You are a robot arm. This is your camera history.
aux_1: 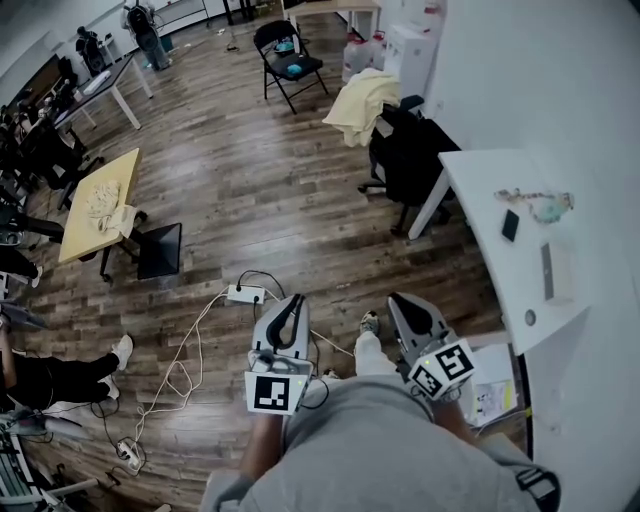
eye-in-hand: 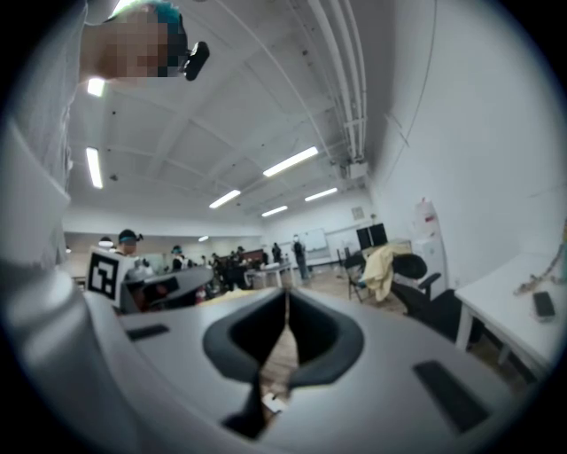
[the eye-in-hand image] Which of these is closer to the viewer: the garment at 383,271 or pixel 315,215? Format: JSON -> {"result": "garment at 383,271"}
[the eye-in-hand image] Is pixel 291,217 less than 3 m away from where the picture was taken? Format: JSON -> {"result": false}
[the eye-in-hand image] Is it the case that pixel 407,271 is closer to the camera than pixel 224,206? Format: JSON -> {"result": true}
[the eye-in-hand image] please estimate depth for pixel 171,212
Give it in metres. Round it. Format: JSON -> {"result_m": 3.6}
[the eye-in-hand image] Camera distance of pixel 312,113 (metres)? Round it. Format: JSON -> {"result_m": 2.2}
